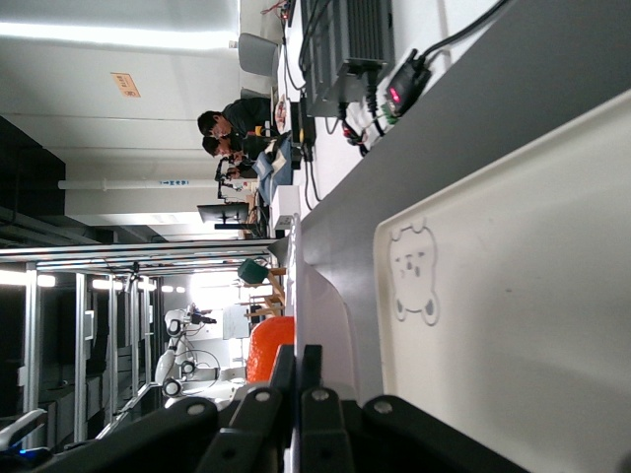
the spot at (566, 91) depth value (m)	0.204
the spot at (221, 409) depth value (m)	0.120
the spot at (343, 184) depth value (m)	0.643
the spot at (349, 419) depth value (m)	0.113
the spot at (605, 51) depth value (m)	0.182
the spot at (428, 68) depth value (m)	0.365
